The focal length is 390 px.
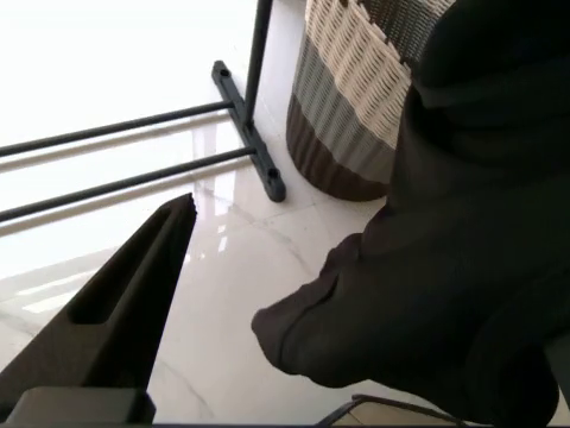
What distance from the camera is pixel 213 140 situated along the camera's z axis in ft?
2.897

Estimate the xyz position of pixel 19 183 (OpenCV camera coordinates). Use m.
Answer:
(-0.494, -0.056, 0.754)

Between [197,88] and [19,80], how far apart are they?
36.2 centimetres

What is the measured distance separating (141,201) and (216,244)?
171 millimetres

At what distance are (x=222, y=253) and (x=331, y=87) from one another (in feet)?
1.233

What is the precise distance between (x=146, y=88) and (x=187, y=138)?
160 millimetres

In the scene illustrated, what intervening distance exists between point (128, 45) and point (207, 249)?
1.817 feet

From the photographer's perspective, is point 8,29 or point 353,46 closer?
point 353,46

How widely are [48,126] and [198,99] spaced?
12.30 inches

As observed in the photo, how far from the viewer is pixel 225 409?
2.132ft

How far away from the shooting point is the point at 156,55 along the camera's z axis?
0.960 meters

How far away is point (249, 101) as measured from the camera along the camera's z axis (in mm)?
838

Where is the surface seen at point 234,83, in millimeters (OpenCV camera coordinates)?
(-119, -311, 939)

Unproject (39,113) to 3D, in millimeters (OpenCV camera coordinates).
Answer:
(-499, -205, 824)

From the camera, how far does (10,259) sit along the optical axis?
0.695 metres

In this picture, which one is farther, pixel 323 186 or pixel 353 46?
pixel 323 186

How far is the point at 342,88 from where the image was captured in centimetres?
64.5

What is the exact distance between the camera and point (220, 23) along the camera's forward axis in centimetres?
106.1

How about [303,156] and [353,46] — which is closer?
[353,46]

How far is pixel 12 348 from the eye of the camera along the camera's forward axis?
63.9cm

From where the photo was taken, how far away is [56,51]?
904mm
